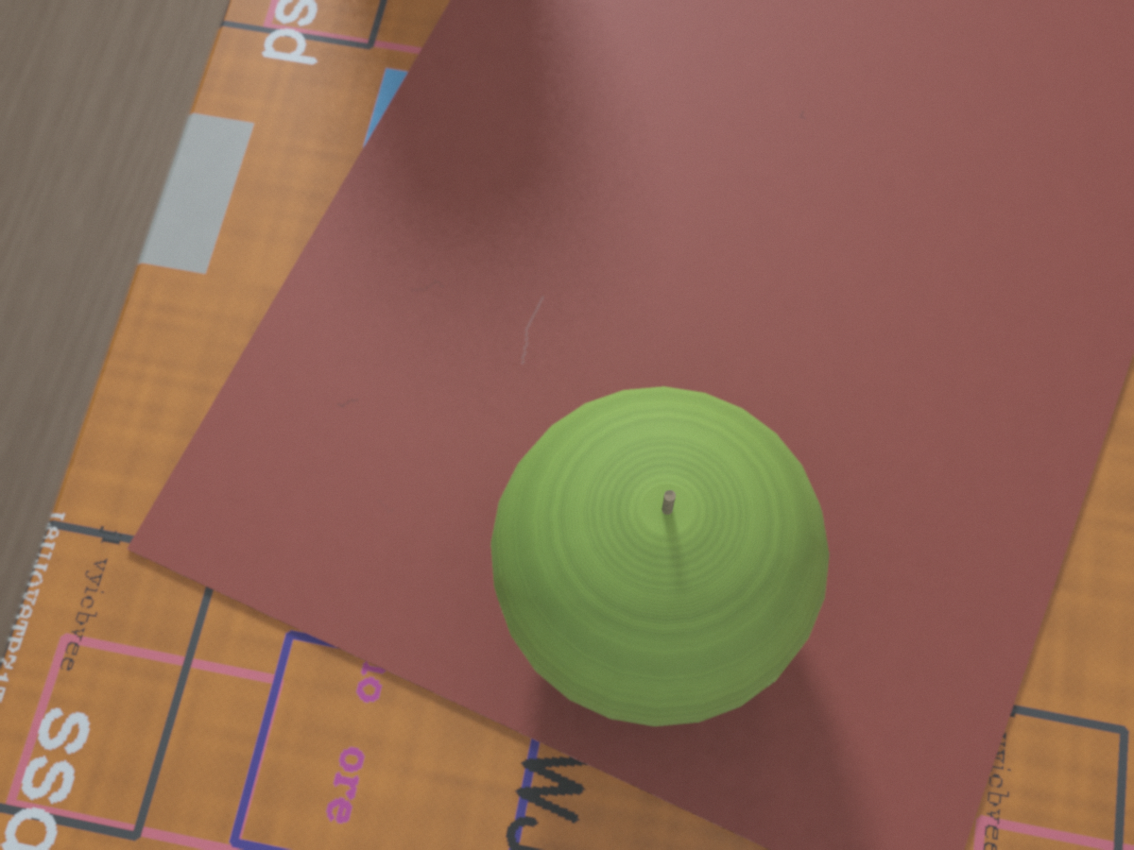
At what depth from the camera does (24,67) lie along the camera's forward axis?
155.1 cm

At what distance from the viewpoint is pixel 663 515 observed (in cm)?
29.7

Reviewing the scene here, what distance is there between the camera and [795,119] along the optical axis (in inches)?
16.56

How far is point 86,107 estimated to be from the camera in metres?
1.531

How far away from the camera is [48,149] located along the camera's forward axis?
1.512 metres

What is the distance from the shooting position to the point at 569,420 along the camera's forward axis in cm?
32.3

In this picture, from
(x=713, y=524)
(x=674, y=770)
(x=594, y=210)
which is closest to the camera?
(x=713, y=524)

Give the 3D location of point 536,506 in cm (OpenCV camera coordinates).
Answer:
(-0.7, 1.9, 30.9)

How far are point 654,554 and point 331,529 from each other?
11.7cm

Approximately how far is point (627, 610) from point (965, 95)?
222 mm

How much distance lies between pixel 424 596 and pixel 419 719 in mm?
33

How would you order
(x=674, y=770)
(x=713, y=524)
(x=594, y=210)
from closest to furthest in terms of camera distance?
1. (x=713, y=524)
2. (x=674, y=770)
3. (x=594, y=210)

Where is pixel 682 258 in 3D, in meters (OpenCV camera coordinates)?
(0.035, -0.050, 0.404)

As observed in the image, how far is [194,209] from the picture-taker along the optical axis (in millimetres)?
414

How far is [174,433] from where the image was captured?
1.274ft

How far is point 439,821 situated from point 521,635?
66 mm

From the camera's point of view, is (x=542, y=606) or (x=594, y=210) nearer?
(x=542, y=606)

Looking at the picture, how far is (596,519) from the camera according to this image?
0.981 ft

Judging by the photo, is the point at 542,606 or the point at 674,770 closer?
the point at 542,606

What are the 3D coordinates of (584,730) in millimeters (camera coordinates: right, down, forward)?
(5, 80, 356)

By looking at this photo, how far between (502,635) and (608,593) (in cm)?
7.6

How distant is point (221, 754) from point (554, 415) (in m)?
0.129
